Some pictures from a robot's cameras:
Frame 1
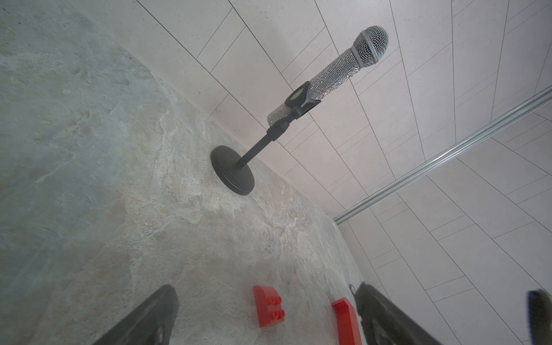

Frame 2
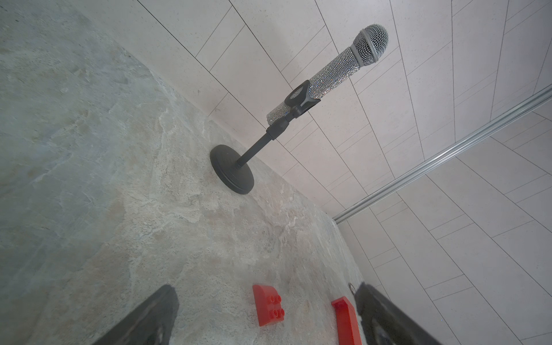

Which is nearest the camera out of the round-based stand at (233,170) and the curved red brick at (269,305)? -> The curved red brick.
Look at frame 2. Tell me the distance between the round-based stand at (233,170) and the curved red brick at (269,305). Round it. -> 22 cm.
